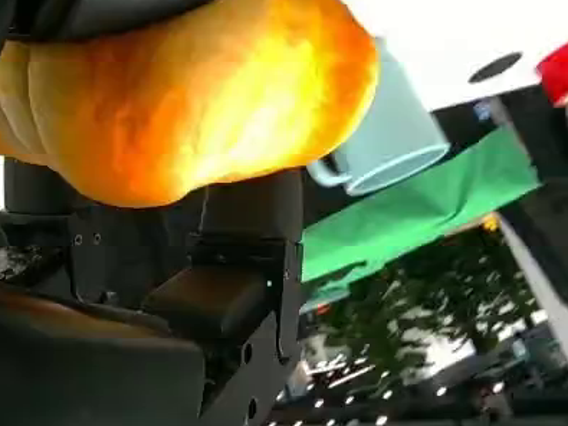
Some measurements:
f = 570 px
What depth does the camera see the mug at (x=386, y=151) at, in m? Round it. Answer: I'd say 0.40m.
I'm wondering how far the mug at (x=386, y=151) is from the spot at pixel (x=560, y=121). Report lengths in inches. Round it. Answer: Around 46in, point to point.
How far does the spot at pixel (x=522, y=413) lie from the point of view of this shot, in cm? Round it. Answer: I'd estimate 480cm.
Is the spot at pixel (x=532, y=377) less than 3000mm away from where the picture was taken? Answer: no
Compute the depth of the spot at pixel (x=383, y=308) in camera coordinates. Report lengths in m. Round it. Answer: Somewhere near 4.60m.
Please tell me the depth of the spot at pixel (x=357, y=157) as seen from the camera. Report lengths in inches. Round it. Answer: I'd estimate 16in.
